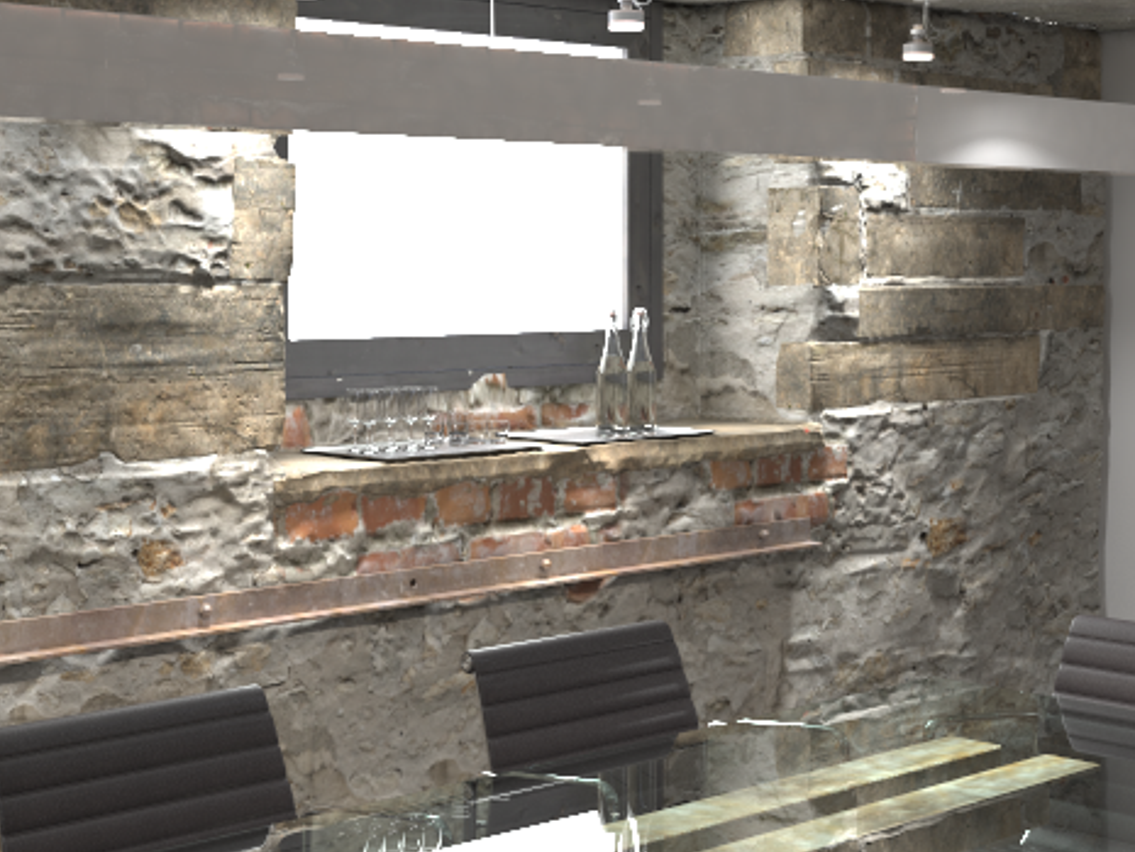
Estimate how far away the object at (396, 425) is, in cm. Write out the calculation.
Edges: (347, 421), (439, 421)
Real size ≈ 19.6 cm
Apparent size = 439 - 347 = 92 px
Focal length ≈ 2160 px
Depth = focal length · real size / apparent size = 2160 · 19.6 / 92 = 460.2 cm
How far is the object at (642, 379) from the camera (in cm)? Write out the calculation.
Edges: (641, 308), (641, 435)
Real size ≈ 29.8 cm
Apparent size = 435 - 308 = 127 px
Depth = focal length · real size / apparent size = 2160 · 29.8 / 127 = 506.8 cm
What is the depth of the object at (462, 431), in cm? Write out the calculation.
Edges: (427, 427), (508, 430)
Real size ≈ 18.0 cm
Apparent size = √((508 - 427)² + (430 - 427)²) = 81 px
Depth = focal length · real size / apparent size = 2160 · 18.0 / 81 = 480.0 cm
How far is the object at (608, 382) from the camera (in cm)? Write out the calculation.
Edges: (612, 312), (611, 437)
Real size ≈ 29.0 cm
Apparent size = √((612 - 611)² + (437 - 312)²) = 125 px
Depth = focal length · real size / apparent size = 2160 · 29.0 / 125 = 501.1 cm
